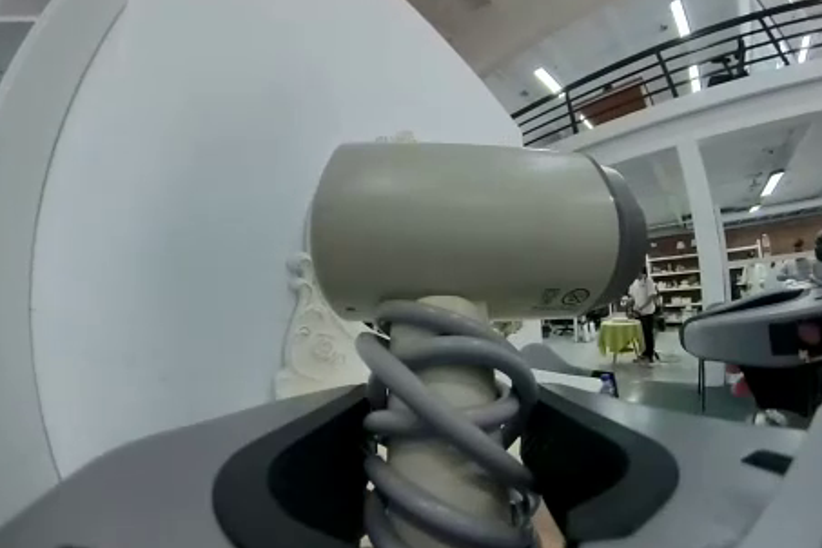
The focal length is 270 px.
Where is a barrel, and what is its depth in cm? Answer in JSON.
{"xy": [467, 234], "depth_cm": 9.6}
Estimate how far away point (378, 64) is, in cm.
87.5
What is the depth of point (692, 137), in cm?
209.6
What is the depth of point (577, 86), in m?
3.30
